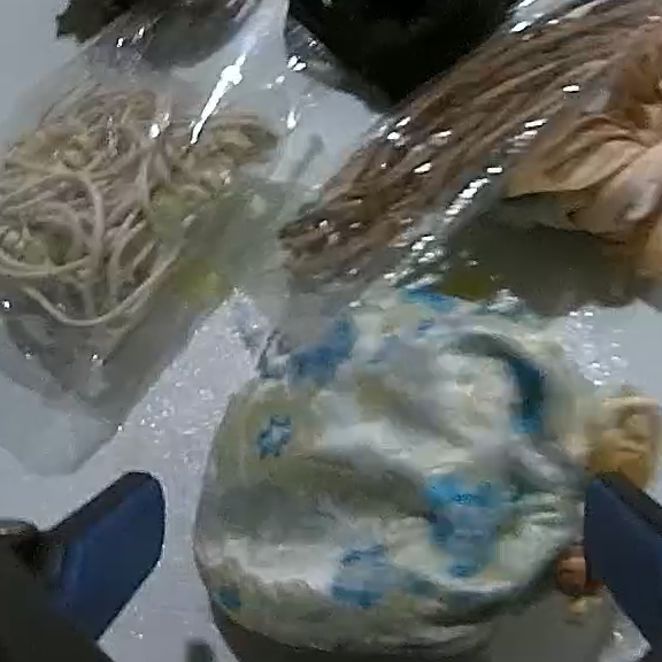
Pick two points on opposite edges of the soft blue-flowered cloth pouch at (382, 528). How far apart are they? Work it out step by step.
Actual size ≈ 6.9 cm
Opposite edges: (333, 651), (472, 305)
Size in pixels = √((472 - 333)² + (651 - 305)²) = 373 px
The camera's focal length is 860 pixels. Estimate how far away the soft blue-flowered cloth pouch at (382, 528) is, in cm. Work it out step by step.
Distance from the camera = focal length × actual size / size in pixels = 860 × 6.9 / 373 = 15.9 cm
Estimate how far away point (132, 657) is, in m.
0.187
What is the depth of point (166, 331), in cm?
23.0
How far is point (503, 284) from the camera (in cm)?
23.2
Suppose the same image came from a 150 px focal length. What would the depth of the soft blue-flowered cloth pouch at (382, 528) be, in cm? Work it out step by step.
Distance from the camera = focal length × actual size / size in pixels = 150 × 6.9 / 373 = 2.8 cm
